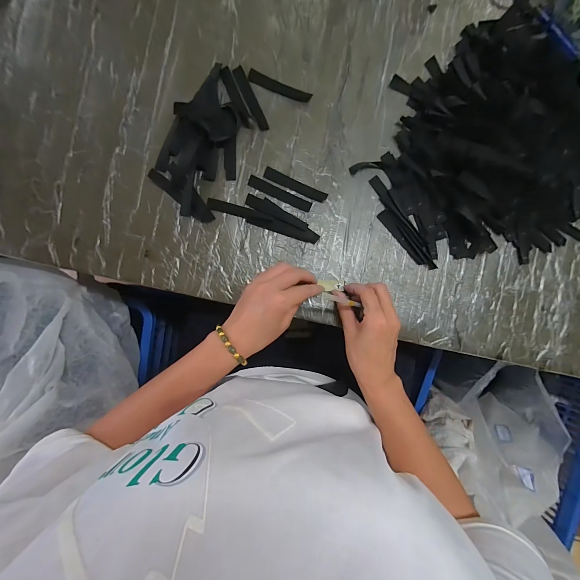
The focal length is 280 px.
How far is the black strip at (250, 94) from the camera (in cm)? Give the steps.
Edge pixels: (235, 67), (264, 130)
Real span ≈ 9.6 cm
Span in the image = √((264 − 235)² + (130 − 67)²) = 69 px
Depth = focal length × real span ÷ span in the image = 280 × 9.6 ÷ 69 = 39.0 cm
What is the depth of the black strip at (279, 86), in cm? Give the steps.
Edge pixels: (248, 74), (309, 100)
Real span ≈ 9.3 cm
Span in the image = √((309 − 248)² + (100 − 74)²) = 66 px
Depth = focal length × real span ÷ span in the image = 280 × 9.3 ÷ 66 = 39.5 cm
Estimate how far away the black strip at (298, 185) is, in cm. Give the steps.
Edge pixels: (264, 171), (325, 200)
Real span ≈ 9.4 cm
Span in the image = √((325 − 264)² + (200 − 171)²) = 68 px
Depth = focal length × real span ÷ span in the image = 280 × 9.4 ÷ 68 = 38.7 cm
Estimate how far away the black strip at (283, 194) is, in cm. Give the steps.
Edge pixels: (248, 179), (310, 209)
Real span ≈ 9.4 cm
Span in the image = √((310 − 248)² + (209 − 179)²) = 69 px
Depth = focal length × real span ÷ span in the image = 280 × 9.4 ÷ 69 = 38.1 cm
